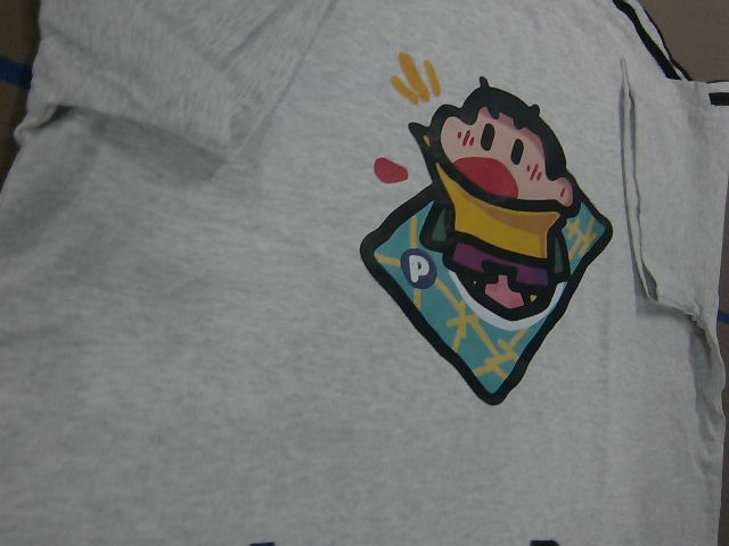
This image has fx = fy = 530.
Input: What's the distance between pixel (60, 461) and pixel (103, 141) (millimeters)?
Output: 134 millimeters
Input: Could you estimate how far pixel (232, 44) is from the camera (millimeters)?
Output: 266 millimeters
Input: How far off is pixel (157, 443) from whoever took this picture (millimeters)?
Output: 228 millimeters
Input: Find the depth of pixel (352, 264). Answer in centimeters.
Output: 28.8 centimeters
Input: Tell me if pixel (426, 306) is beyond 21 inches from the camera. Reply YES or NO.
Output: NO
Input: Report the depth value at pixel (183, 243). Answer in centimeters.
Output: 24.3 centimeters
